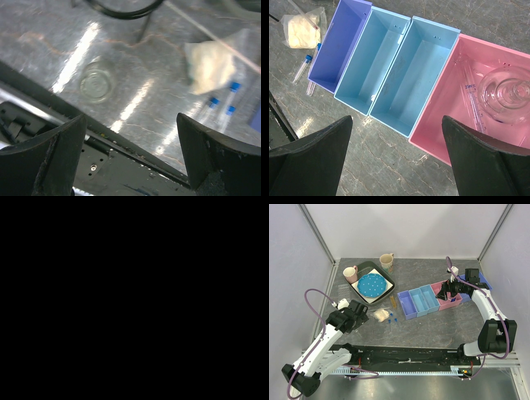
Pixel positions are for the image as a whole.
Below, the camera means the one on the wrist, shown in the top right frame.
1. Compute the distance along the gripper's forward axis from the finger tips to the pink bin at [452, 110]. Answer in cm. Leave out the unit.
8.3
